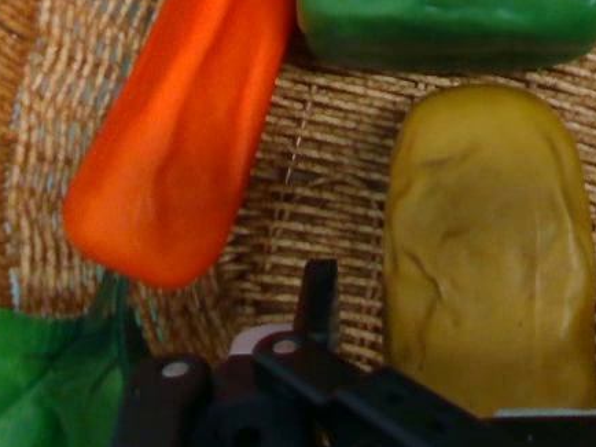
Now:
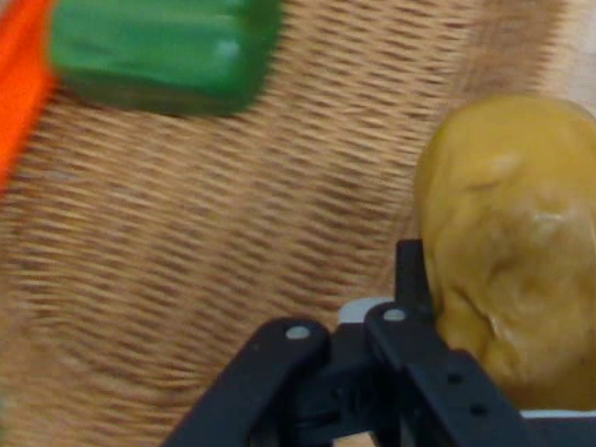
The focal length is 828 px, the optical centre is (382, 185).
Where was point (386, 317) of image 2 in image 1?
on the gripper
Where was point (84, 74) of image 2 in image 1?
[360, 25]
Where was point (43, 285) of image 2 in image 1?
hidden
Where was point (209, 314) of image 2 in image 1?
hidden
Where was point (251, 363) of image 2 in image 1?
on the gripper
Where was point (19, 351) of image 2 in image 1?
hidden
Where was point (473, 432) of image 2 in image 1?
on the gripper
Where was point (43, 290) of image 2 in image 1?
hidden
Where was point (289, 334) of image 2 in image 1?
on the gripper
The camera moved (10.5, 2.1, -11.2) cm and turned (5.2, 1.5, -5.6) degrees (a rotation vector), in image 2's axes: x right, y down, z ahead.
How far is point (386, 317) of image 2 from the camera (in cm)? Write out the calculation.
Match in image 1: it moves with the camera, so can't triangulate
Depth by eye ~ 14.5 cm
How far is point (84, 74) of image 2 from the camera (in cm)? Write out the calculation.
Match in image 1: (360, 25)
Lens distortion: small
With the camera's turn undone = (360, 25) rotated by (-5.2, -1.5, 5.6) degrees = (351, 99)
Disparity in x = 351 - 84 = 267 px
Pixels from centre = 351 - 382 = -31 px
Depth = (focal length * move right - pixels from centre * move ahead) / disparity = (828 * 10.5 - (-31) * (-11.2)) / 267 = (8694 - 347.2) / 267 = 8346.8 / 267 = 31.3 cm
